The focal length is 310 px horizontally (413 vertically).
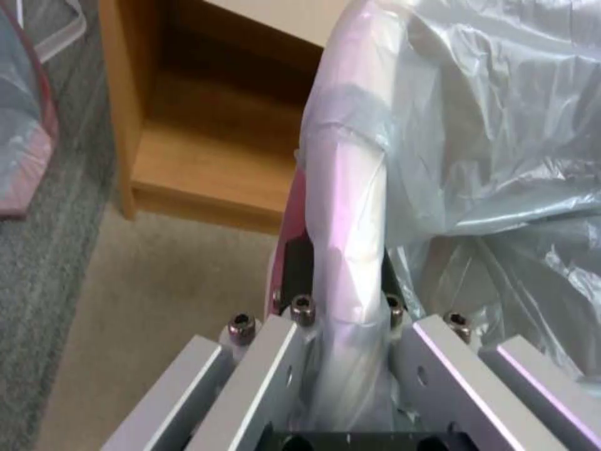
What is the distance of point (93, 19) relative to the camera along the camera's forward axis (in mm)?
606

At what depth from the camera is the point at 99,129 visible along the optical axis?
0.505 m

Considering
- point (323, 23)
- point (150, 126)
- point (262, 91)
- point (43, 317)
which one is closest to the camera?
point (323, 23)

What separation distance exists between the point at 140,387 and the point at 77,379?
6.9 cm

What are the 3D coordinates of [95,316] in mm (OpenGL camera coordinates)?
(-263, -88, -387)

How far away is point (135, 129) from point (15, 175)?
15.2cm

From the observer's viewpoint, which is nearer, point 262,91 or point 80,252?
point 80,252

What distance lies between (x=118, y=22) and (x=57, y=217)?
0.833ft

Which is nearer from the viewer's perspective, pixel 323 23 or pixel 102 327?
pixel 323 23

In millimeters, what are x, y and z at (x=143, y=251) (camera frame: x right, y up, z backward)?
(-229, -29, -444)

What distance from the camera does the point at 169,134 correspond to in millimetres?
462

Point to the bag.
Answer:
(500,156)

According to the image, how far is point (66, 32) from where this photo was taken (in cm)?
56.2

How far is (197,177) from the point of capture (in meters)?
0.447

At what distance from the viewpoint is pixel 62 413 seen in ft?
1.104

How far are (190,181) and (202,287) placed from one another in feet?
0.384

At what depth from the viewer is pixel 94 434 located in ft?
1.111

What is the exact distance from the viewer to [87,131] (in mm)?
496
